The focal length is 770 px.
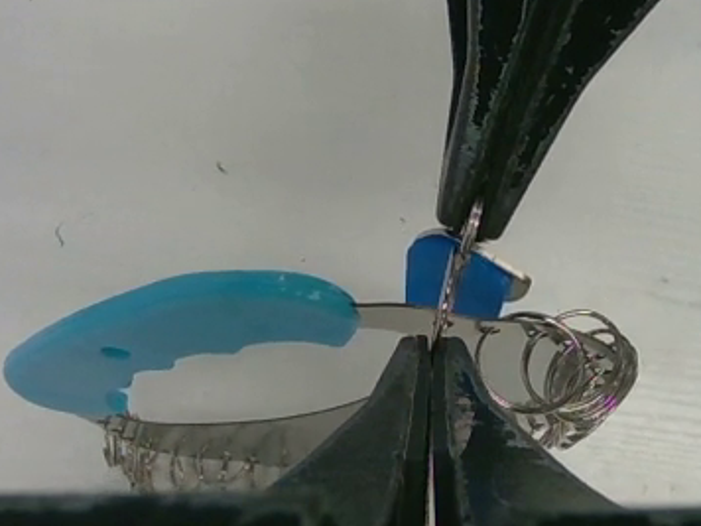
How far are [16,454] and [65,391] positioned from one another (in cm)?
10.8

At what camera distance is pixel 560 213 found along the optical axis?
305mm

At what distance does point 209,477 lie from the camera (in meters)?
0.27

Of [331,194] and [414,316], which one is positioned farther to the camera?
[331,194]

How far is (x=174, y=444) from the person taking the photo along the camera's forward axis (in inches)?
10.92

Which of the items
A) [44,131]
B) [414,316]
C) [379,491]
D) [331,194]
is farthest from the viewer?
[44,131]

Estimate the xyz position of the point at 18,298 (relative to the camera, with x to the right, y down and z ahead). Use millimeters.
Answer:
(-126, 13, 310)

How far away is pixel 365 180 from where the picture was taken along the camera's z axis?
318 mm

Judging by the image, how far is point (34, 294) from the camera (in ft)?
1.01

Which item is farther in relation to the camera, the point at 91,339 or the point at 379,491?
the point at 91,339

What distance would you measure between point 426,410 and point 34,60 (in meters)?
0.31

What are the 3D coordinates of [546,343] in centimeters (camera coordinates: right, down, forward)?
(4.1, 1.7, 15.7)

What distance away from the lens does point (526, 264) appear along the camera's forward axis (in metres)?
0.30

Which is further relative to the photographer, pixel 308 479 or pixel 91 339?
pixel 91 339

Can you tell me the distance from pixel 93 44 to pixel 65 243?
97mm

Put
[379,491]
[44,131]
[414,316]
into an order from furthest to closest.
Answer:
[44,131] > [414,316] > [379,491]

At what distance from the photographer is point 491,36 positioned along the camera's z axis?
0.11 meters

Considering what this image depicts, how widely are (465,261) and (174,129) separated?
22.0 centimetres

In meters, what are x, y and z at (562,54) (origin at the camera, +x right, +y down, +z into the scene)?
(0.031, -0.030, 0.109)

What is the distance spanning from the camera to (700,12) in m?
0.34

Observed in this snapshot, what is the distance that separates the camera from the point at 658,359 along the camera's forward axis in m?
0.28

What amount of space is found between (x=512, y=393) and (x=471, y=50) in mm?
80

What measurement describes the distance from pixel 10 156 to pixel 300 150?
0.12m
